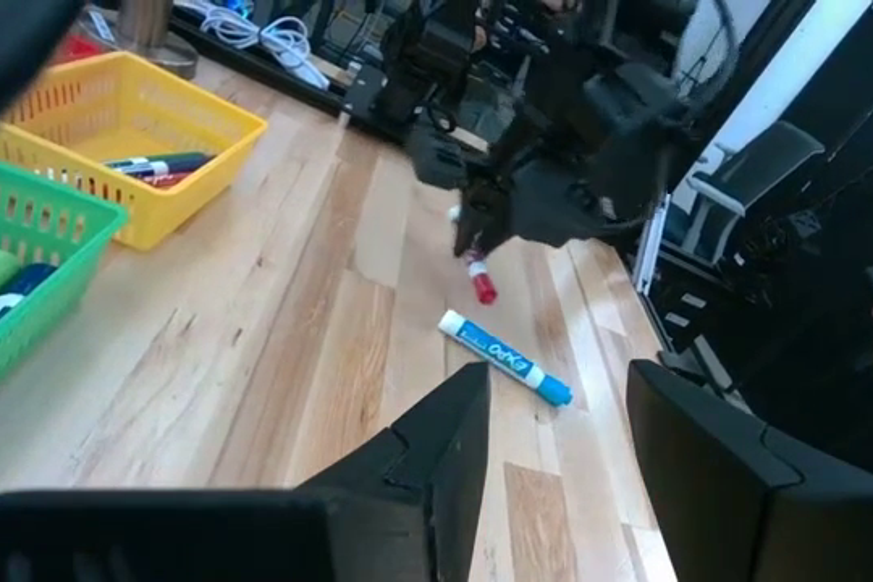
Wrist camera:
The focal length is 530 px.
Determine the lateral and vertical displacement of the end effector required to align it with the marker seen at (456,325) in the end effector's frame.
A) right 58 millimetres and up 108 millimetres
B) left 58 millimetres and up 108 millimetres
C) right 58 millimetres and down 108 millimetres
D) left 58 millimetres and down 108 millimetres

D

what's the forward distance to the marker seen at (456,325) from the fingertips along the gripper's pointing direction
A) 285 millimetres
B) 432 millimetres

A

